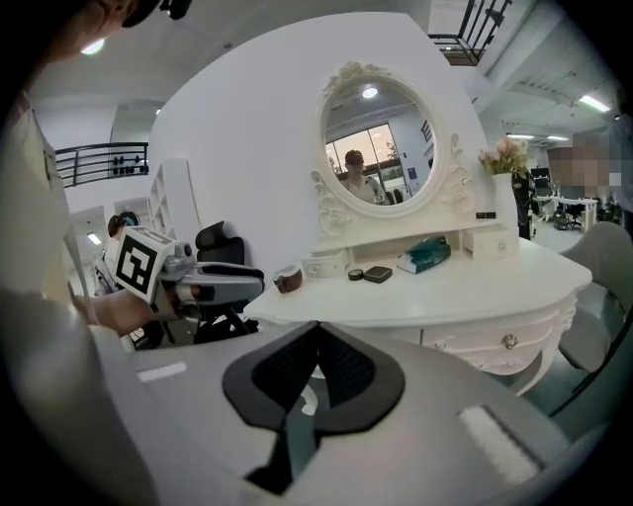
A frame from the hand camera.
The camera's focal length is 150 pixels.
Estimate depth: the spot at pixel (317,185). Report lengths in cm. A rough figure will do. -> 62 centimeters.
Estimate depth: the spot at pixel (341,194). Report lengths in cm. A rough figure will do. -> 60 centimeters.
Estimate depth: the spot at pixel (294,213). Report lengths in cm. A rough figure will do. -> 75 centimeters.
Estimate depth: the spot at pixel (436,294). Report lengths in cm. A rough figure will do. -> 26 centimeters.
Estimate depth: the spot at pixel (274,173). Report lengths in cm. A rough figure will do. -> 73 centimeters.
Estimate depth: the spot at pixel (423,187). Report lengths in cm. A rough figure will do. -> 48 centimeters.
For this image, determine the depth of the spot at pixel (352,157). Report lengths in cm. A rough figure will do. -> 59 centimeters.
